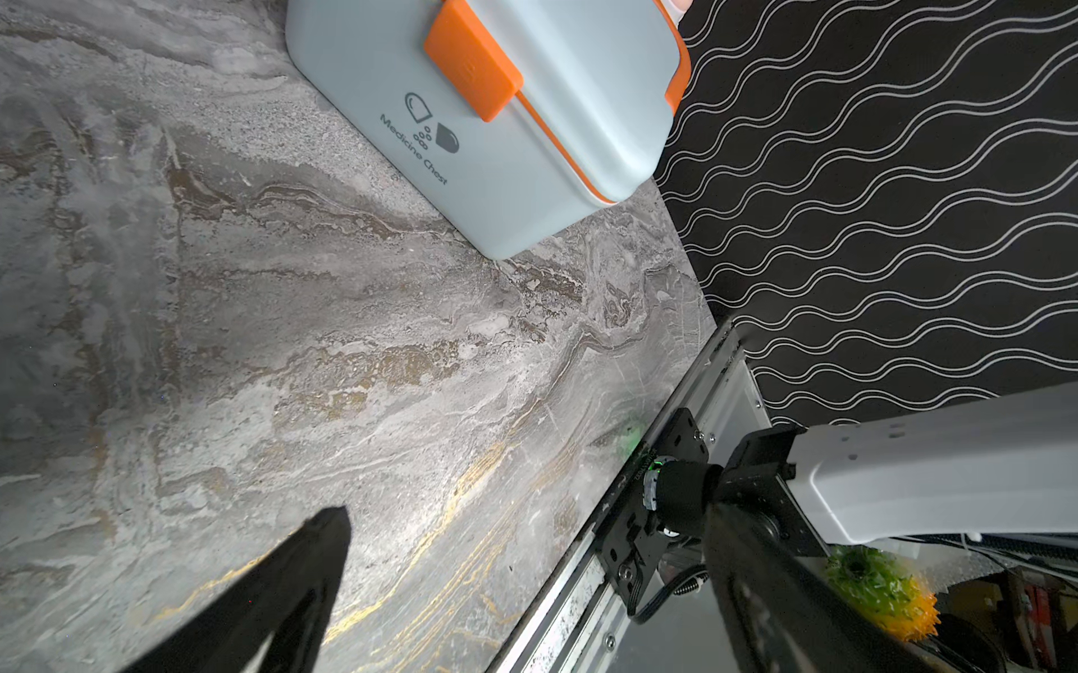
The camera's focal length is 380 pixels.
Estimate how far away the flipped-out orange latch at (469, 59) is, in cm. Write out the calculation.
Real size ~ 3.1 cm
Opposite edges: (446, 77), (495, 40)
Size in the image = sqrt((495 - 446)**2 + (77 - 40)**2) = 61 px
Distance from the camera = focal length * real size / size in the image = 380 * 3.1 / 61 = 19.3 cm
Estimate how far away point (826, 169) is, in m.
0.428
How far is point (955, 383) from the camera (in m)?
0.435
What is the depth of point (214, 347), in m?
0.197
